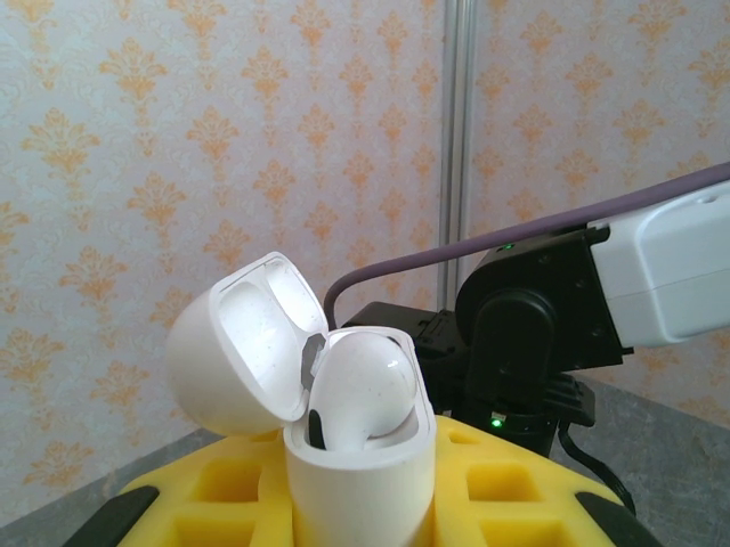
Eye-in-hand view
[request] From this vantage point, how far off is the point at (421, 116)? [m]
[reply] 0.704
[request] distance from camera to the point at (447, 354)? [m]
[reply] 0.228
[request] What distance separates the point at (170, 233) from the camera? [m]
[reply] 0.476
